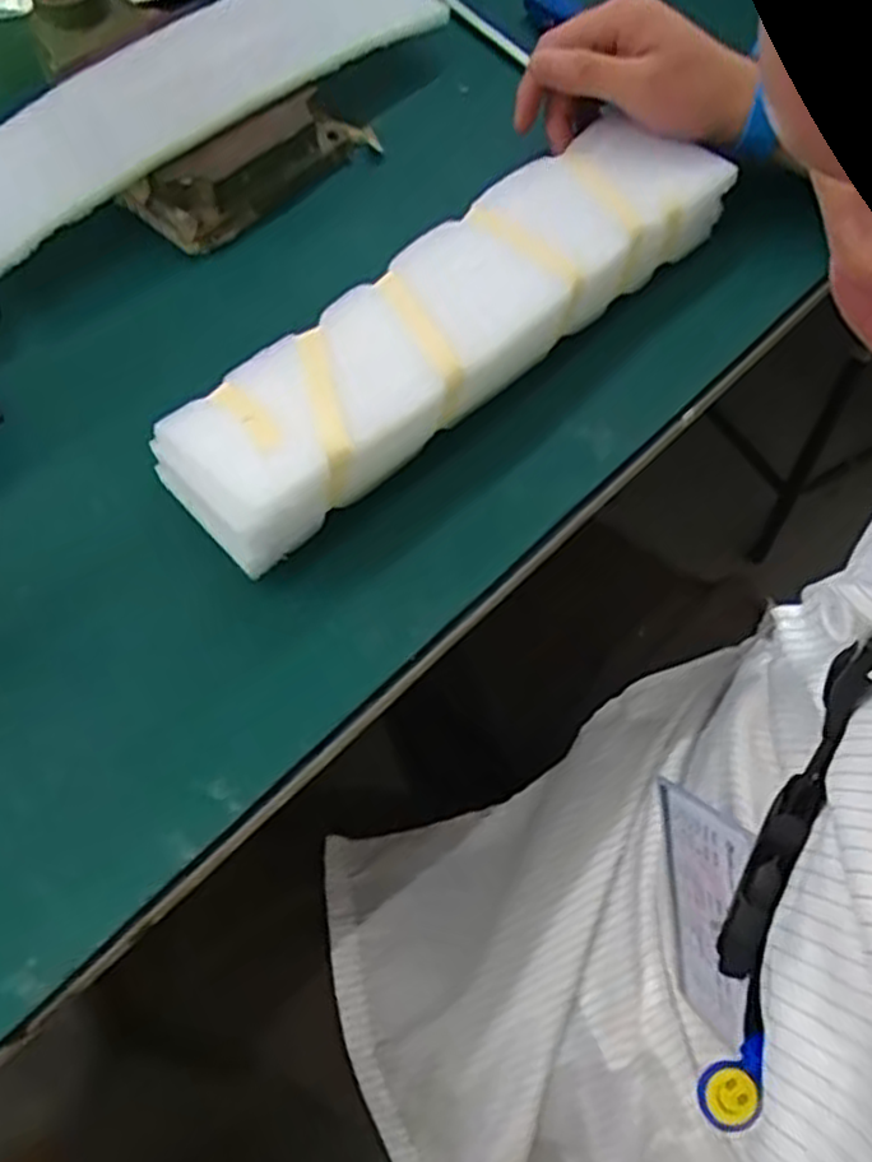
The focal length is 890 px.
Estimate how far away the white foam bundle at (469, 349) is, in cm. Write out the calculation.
Opposite edges: (195, 523), (698, 146)
True span ≈ 31.4 cm
Span in pixels = √((698 − 195)² + (523 − 146)²) = 629 px
Depth = focal length × true span / span in pixels = 890 × 31.4 / 629 = 44.4 cm
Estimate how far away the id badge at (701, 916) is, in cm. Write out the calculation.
Opposite edges: (706, 803), (729, 1049)
True span ≈ 9.6 cm
Span in pixels = √((729 − 706)² + (1049 − 803)²) = 247 px
Depth = focal length × true span / span in pixels = 890 × 9.6 / 247 = 34.6 cm
